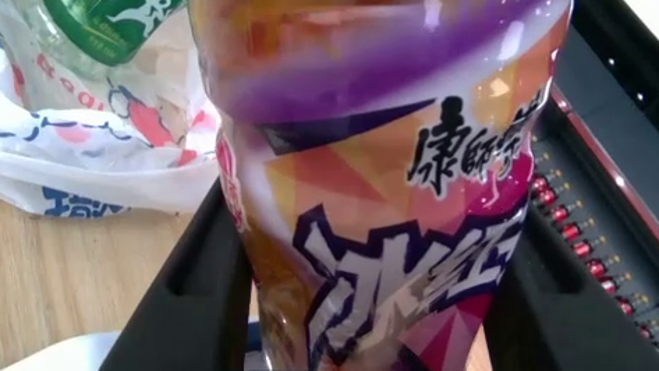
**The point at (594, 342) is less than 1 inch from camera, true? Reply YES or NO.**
NO

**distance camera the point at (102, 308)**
8.5 inches

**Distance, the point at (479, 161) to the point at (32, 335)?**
7.3 inches

